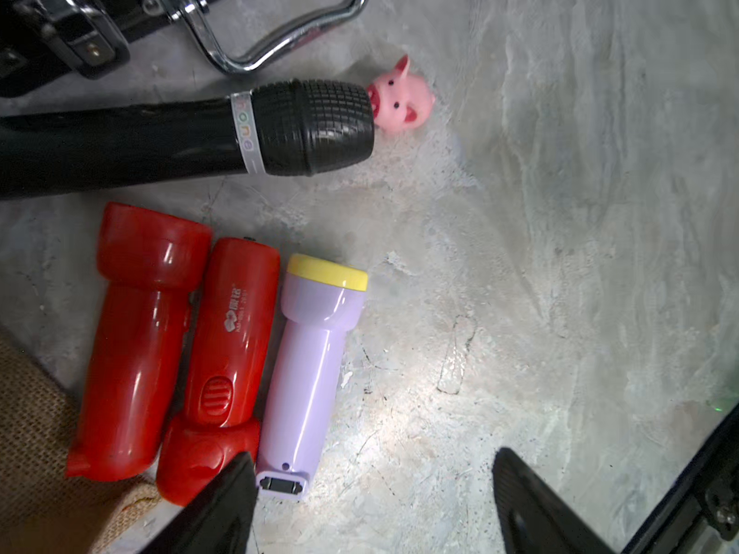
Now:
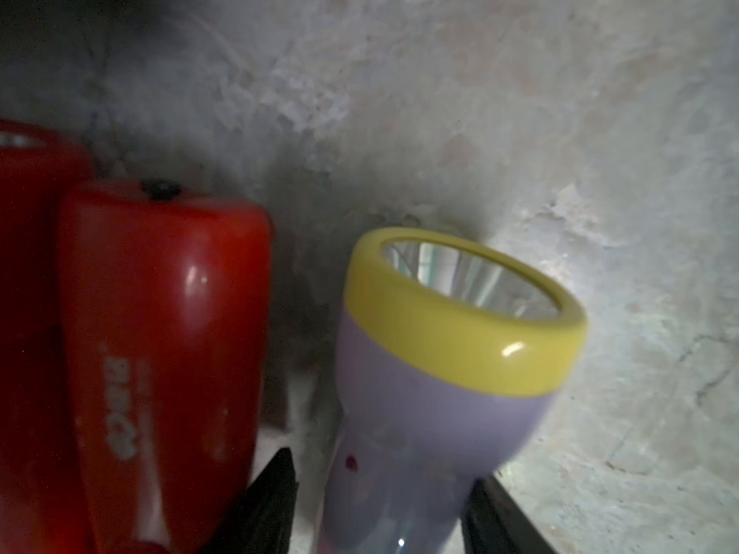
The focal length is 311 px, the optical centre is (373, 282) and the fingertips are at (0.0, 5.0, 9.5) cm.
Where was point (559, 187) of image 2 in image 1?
[389, 251]
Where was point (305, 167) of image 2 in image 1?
[290, 240]
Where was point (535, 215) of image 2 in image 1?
[382, 262]
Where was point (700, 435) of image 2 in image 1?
[474, 368]
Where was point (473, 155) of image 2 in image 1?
[356, 239]
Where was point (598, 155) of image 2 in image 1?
[401, 241]
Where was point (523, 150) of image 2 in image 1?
[374, 238]
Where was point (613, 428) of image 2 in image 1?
[435, 365]
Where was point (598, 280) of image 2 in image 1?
[411, 289]
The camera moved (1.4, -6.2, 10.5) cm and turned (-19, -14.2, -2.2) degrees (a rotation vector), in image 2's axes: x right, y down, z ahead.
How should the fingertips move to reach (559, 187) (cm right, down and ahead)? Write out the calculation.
Match in image 1: (389, 251)
Lens distortion: small
Corrected for the turn = (389, 251) rotated by (19, 14.2, 2.2) degrees = (479, 136)
Parallax in x = 479 − 559 = -80 px
Pixels from centre = 479 − 373 = 106 px
Depth = (focal length × move right − pixels from centre × move ahead) ÷ parallax = (311 × 1.4 − 106 × 10.5) ÷ (-80) = (435.4 − 1113) ÷ (-80) = -677.6 ÷ (-80) = 8.5 cm
Right of the camera ≈ 5.1 cm
Down from the camera ≈ -2.4 cm
From the fingertips = (right, down, depth) − fingertips = (5.1, -2.4, 8.5) − (0.0, 5.0, 9.5) = (5.1, -7.4, -1.0) cm
Between the fingers? no
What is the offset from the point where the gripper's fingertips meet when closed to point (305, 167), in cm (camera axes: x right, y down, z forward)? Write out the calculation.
Match in image 1: (290, 240)
Lens distortion: small
Corrected for the turn = (290, 240) rotated by (19, 14.2, 2.2) degrees = (369, 127)
Parallax in x = 369 − 305 = 64 px
Pixels from centre = 369 − 373 = -4 px
Depth = (focal length × move right − pixels from centre × move ahead) ÷ parallax = (311 × 1.4 − (-4) × 10.5) ÷ 64 = (435.4 − (-42)) ÷ 64 = 477.4 ÷ 64 = 7.5 cm
Right of the camera ≈ -1.6 cm
Down from the camera ≈ -2.6 cm
From the fingertips = (right, down, depth) − fingertips = (-1.6, -2.6, 7.5) − (0.0, 5.0, 9.5) = (-1.6, -7.6, -2.0) cm
Between the fingers? no
